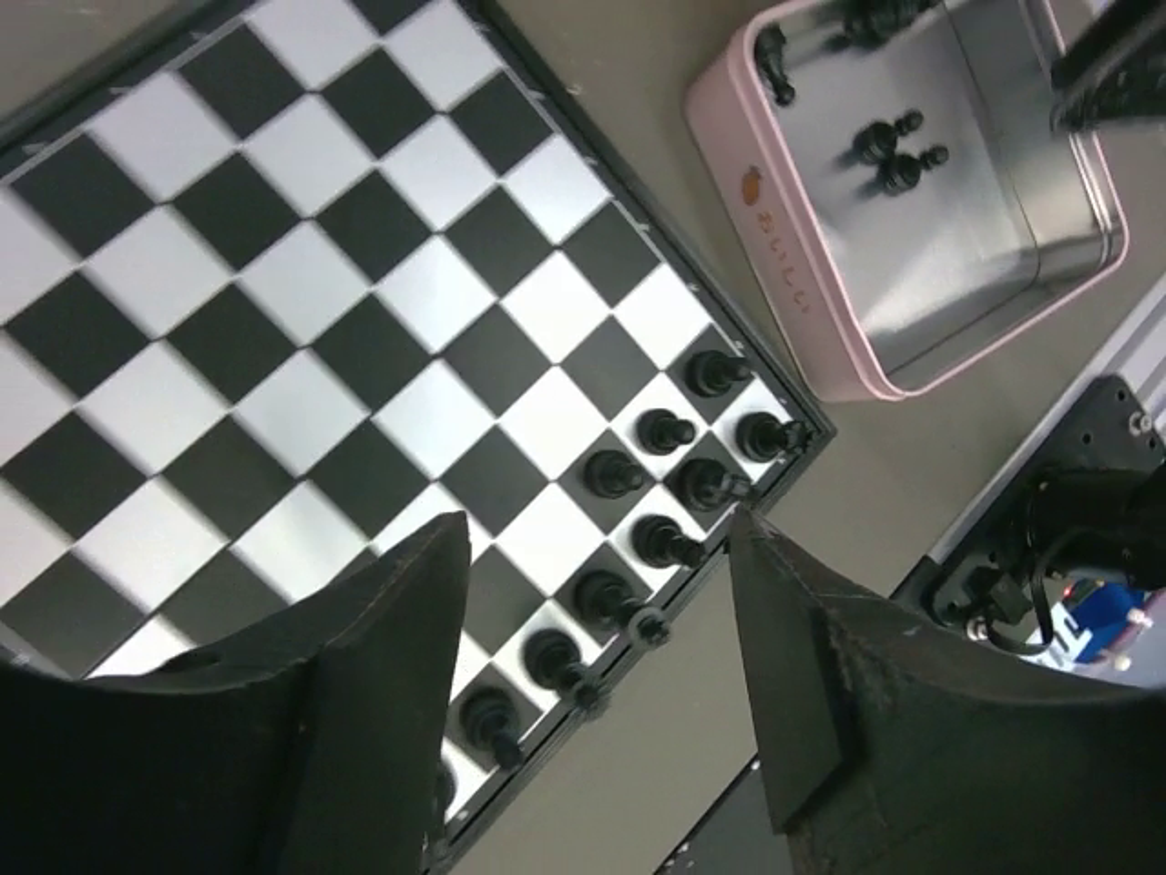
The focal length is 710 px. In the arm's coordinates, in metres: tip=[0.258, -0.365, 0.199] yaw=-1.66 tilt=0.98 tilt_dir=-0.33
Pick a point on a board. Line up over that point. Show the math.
Board: at (337, 287)
Spot straight below the gripper: (474, 507)
Gap right in the picture ≈ -0.056 m
Gap up in the picture ≈ 0.087 m
Picture right, in the arm's axes = (cos(yaw), sin(yaw)) = (cos(-1.66), sin(-1.66)) = (-0.089, -0.996)
Picture up, in the arm's axes = (-sin(yaw), cos(yaw)) = (0.996, -0.089)
Move = gap right * picture right + gap up * picture up = -0.056 * (-0.089, -0.996) + 0.087 * (0.996, -0.089) = (0.092, 0.048) m
Goal = tip + move = (0.258, -0.365) + (0.092, 0.048) = (0.350, -0.317) m
Length of the move = sqrt(0.092^2 + 0.048^2) = 0.104 m
Lined up already (within 0.02 m)? 0.104 >= 0.02, so no
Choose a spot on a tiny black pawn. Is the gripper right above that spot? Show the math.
Tiny black pawn: at (613, 474)
Spot straight below the gripper: (474, 507)
Gap right in the picture ≈ 0.058 m
Gap up in the picture ≈ 0.014 m
Picture right, in the arm's axes = (cos(yaw), sin(yaw)) = (cos(-1.66), sin(-1.66)) = (-0.089, -0.996)
Picture up, in the arm's axes = (-sin(yaw), cos(yaw)) = (0.996, -0.089)
Move = gap right * picture right + gap up * picture up = 0.058 * (-0.089, -0.996) + 0.014 * (0.996, -0.089) = (0.009, -0.059) m
Goal = tip + move = (0.258, -0.365) + (0.009, -0.059) = (0.267, -0.424) m
Length of the move = sqrt(0.009^2 + (-0.059)^2) = 0.060 m
Lined up (within 0.02 m)? 0.060 >= 0.02, so no
